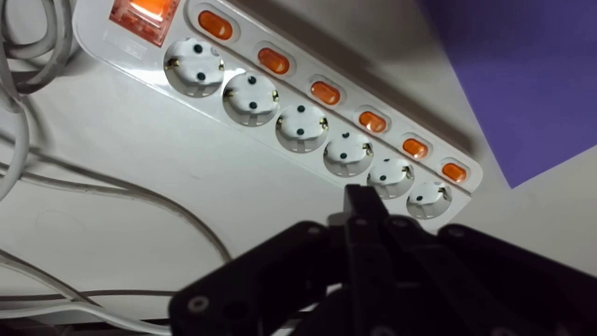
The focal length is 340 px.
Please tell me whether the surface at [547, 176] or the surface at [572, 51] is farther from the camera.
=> the surface at [547, 176]
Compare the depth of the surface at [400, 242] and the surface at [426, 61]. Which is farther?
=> the surface at [426, 61]
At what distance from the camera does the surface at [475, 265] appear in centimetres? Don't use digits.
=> eleven centimetres
